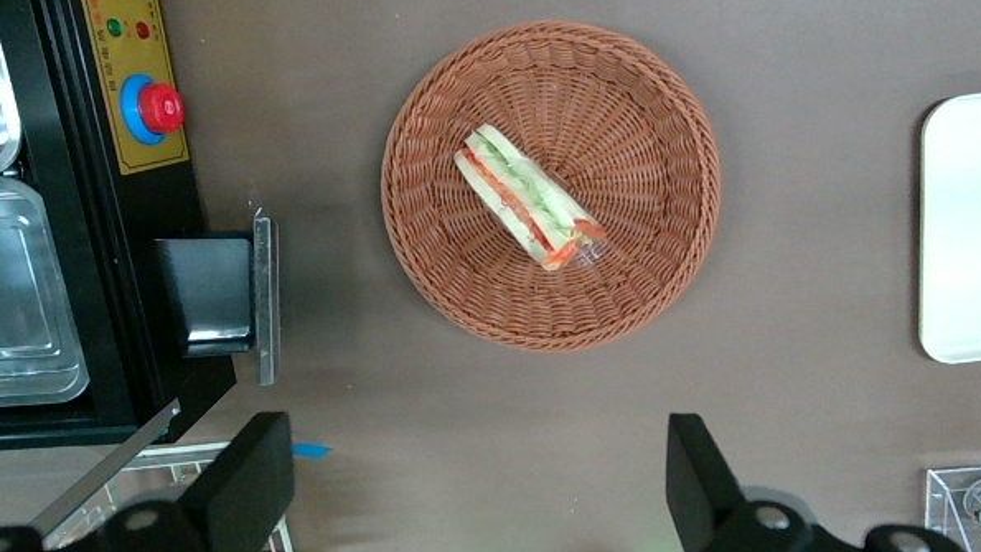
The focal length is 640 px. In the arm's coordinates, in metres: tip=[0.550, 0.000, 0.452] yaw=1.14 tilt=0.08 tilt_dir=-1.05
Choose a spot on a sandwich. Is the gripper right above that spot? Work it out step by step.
Sandwich: pixel (528, 200)
Where the gripper would land: (536, 178)
Gap right in the image ≈ -0.006 m
Gap up in the image ≈ -0.015 m
Image right, in the arm's axes = (cos(yaw), sin(yaw)) = (cos(1.14), sin(1.14)) = (0.418, 0.909)
Image up, in the arm's axes = (-sin(yaw), cos(yaw)) = (-0.909, 0.418)
Move = gap right * image right + gap up * image up = -0.006 * (0.418, 0.909) + (-0.015) * (-0.909, 0.418) = (0.011, -0.012) m
New position = tip + move = (0.550, 0.000) + (0.011, -0.012) = (0.561, -0.012) m
Length of the move = sqrt(0.011^2 + (-0.012)^2) = 0.016 m
Lined up (within 0.02 m)? 0.016 < 0.02, so yes
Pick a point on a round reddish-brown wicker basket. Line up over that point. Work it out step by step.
Round reddish-brown wicker basket: pixel (643, 145)
Where the gripper would land: (536, 178)
Gap right in the image ≈ 0.095 m
Gap up in the image ≈ 0.018 m
Image right, in the arm's axes = (cos(yaw), sin(yaw)) = (cos(1.14), sin(1.14)) = (0.418, 0.909)
Image up, in the arm's axes = (-sin(yaw), cos(yaw)) = (-0.909, 0.418)
Move = gap right * image right + gap up * image up = 0.095 * (0.418, 0.909) + 0.018 * (-0.909, 0.418) = (0.023, 0.094) m
New position = tip + move = (0.550, 0.000) + (0.023, 0.094) = (0.573, 0.094) m
Length of the move = sqrt(0.023^2 + 0.094^2) = 0.097 m
Lined up to begin with (within 0.02 m)? 0.097 >= 0.02, so no
